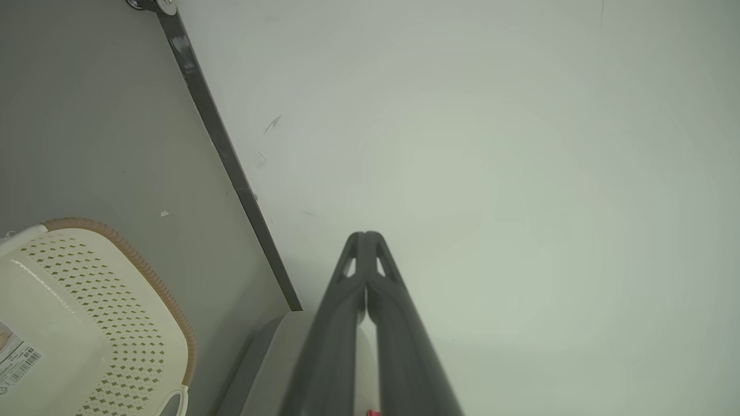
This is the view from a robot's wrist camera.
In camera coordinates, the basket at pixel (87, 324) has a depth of 15 inches.
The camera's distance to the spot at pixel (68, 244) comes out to 12 inches.
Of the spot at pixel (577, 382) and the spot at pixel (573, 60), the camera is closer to the spot at pixel (573, 60).
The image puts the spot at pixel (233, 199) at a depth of 30 inches.
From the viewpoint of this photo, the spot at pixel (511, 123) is 24 inches away.
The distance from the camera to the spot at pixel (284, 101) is 25 inches.
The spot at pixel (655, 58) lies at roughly 20 inches from the camera.
